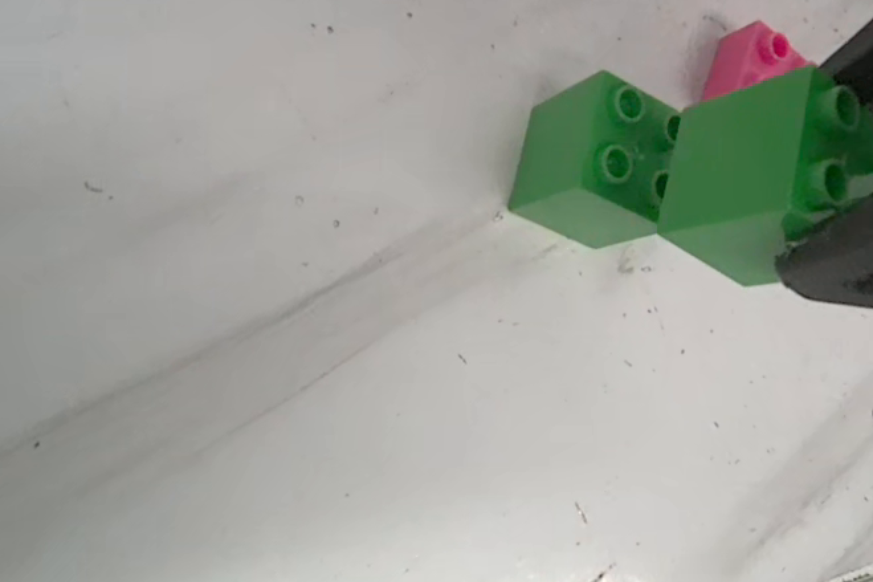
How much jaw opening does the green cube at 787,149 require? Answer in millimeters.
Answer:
49 millimeters
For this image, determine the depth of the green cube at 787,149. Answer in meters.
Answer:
0.181 meters
